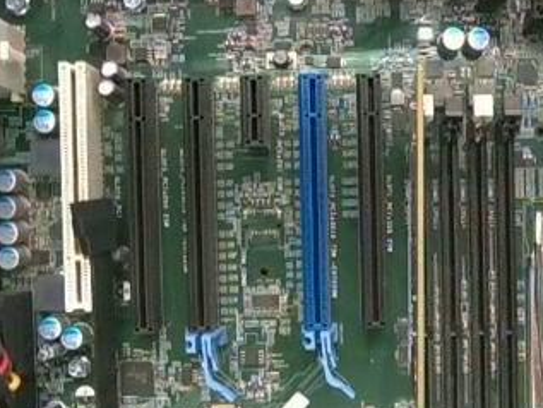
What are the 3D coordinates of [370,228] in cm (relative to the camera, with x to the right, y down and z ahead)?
(3.6, 0.9, 23.9)

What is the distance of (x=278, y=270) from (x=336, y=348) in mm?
36

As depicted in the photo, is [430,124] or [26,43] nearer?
[430,124]

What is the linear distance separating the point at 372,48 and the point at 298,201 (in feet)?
0.202

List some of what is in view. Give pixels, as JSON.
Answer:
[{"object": "ram", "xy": [418, 280]}]

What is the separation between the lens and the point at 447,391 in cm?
23.7

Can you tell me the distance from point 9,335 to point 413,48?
17.1 cm

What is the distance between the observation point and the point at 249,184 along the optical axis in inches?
9.83

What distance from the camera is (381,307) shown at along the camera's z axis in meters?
0.237

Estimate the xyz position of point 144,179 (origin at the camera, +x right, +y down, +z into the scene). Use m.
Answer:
(-0.044, -0.009, 0.248)

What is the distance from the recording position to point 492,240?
0.236 metres

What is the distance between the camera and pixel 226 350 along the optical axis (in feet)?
0.822

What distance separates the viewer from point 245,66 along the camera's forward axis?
25.0cm

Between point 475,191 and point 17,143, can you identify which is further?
point 17,143

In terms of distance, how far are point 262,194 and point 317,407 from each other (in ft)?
0.263

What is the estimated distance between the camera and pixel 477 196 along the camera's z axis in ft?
0.778

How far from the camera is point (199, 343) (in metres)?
0.238
